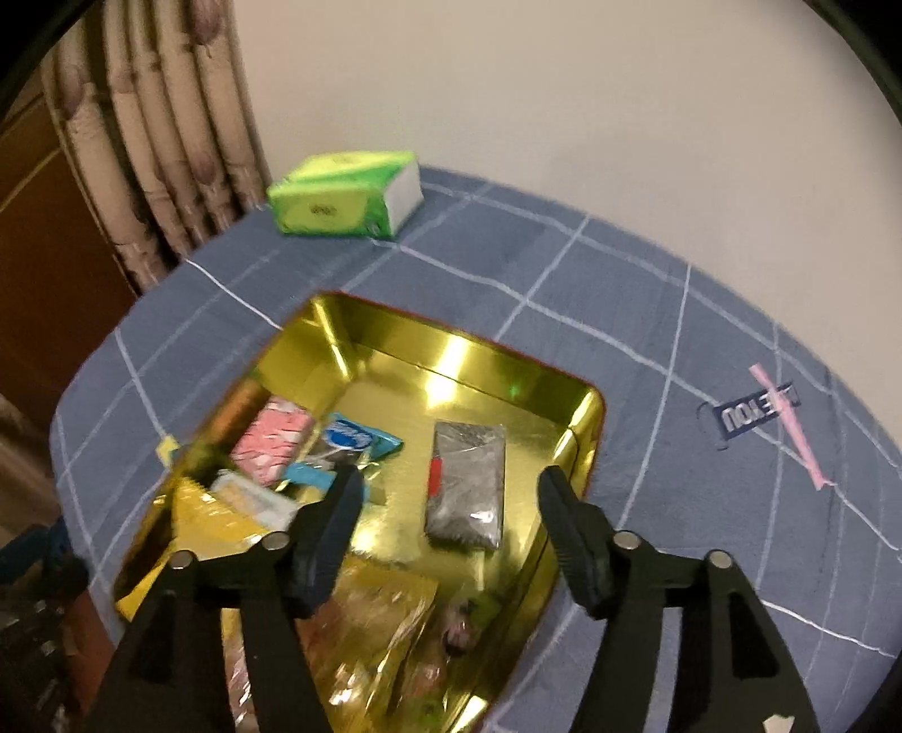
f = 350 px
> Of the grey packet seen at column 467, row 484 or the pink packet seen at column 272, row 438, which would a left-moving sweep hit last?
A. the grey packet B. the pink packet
B.
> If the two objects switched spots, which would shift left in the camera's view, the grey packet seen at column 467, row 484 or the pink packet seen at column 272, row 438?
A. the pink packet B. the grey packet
B.
